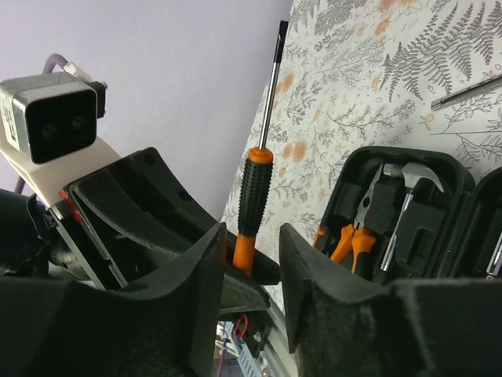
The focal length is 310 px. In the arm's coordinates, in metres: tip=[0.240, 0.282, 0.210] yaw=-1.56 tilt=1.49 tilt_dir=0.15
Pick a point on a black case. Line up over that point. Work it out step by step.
Black case: pixel (449, 232)
Spot straight below the gripper: (252, 230)
Offset right in the image ~ 0.001 m
Offset up in the image ~ 0.034 m
Image right, in the arm's axes = (cos(yaw), sin(yaw)) = (cos(-1.56), sin(-1.56)) = (0.011, -1.000)
Image up, in the arm's axes = (-sin(yaw), cos(yaw)) = (1.000, 0.011)
Move = offset right * image right + offset up * image up = 0.001 * (0.011, -1.000) + 0.034 * (1.000, 0.011) = (0.034, -0.001) m
New position = tip + move = (0.240, 0.282) + (0.034, -0.001) = (0.274, 0.281) m
Distance to move = sqrt(0.034**2 + (-0.001)**2) = 0.034 m
Lined up already (within 0.02 m)? 0.034 >= 0.02, so no
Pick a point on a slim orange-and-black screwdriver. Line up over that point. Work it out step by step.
Slim orange-and-black screwdriver: pixel (256, 177)
Spot straight below the gripper: (252, 230)
Offset right in the image ~ 0.022 m
Offset up in the image ~ 0.015 m
Image right, in the arm's axes = (cos(yaw), sin(yaw)) = (cos(-1.56), sin(-1.56)) = (0.011, -1.000)
Image up, in the arm's axes = (-sin(yaw), cos(yaw)) = (1.000, 0.011)
Move = offset right * image right + offset up * image up = 0.022 * (0.011, -1.000) + 0.015 * (1.000, 0.011) = (0.015, -0.022) m
New position = tip + move = (0.240, 0.282) + (0.015, -0.022) = (0.255, 0.260) m
Distance to move = sqrt(0.015**2 + (-0.022)**2) = 0.027 m
Lined up already (within 0.02 m)? 0.027 >= 0.02, so no
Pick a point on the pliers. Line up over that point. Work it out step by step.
Pliers: pixel (356, 239)
Spot straight below the gripper: (252, 230)
Offset right in the image ~ -0.091 m (as if seen from straight overhead; perspective puts the point's pixel right of the landing spot)
Offset up in the image ~ 0.062 m (as if seen from straight overhead; perspective puts the point's pixel below the landing spot)
Image right, in the arm's axes = (cos(yaw), sin(yaw)) = (cos(-1.56), sin(-1.56)) = (0.011, -1.000)
Image up, in the arm's axes = (-sin(yaw), cos(yaw)) = (1.000, 0.011)
Move = offset right * image right + offset up * image up = -0.091 * (0.011, -1.000) + 0.062 * (1.000, 0.011) = (0.061, 0.092) m
New position = tip + move = (0.240, 0.282) + (0.061, 0.092) = (0.301, 0.374) m
Distance to move = sqrt(0.061**2 + 0.092**2) = 0.110 m
Lined up already (within 0.02 m)? 0.110 >= 0.02, so no
